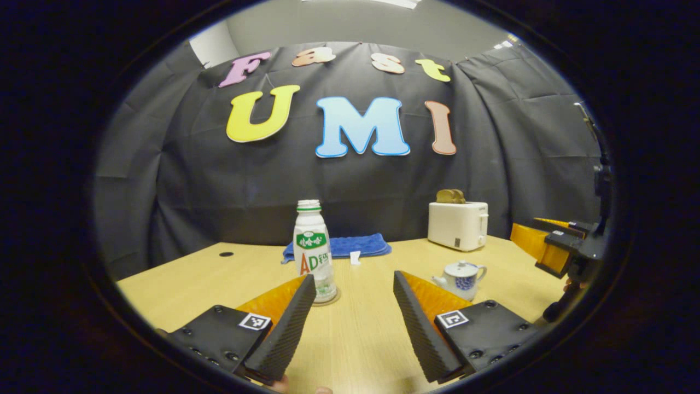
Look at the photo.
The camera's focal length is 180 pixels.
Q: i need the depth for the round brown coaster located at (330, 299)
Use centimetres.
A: About 27.8 centimetres from the camera.
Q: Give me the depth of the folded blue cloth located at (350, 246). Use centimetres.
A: Looks like 56.0 centimetres.
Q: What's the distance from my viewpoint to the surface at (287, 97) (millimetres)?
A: Around 614 millimetres.
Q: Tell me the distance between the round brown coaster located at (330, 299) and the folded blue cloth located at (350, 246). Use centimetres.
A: The distance is about 28.7 centimetres.
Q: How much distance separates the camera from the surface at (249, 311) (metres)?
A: 0.072 metres or so.
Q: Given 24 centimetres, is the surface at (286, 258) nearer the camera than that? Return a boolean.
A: false
